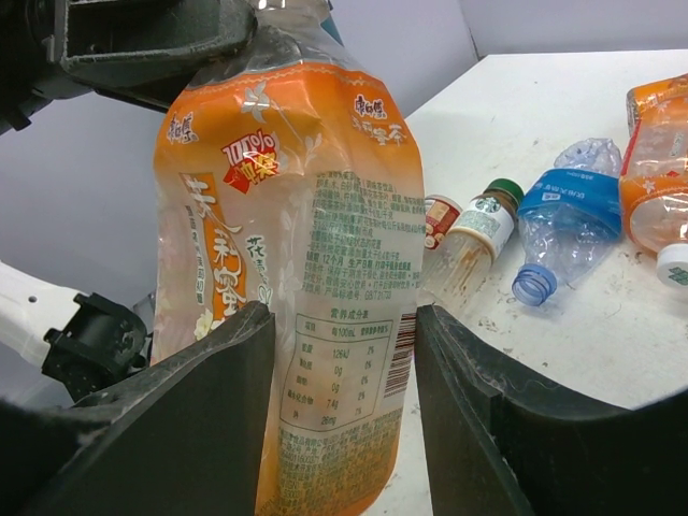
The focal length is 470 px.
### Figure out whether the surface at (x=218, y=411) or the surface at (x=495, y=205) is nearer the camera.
surface at (x=218, y=411)

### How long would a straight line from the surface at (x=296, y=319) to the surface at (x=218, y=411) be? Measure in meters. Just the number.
0.041

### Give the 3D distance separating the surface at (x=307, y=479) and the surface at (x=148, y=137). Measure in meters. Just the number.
0.669

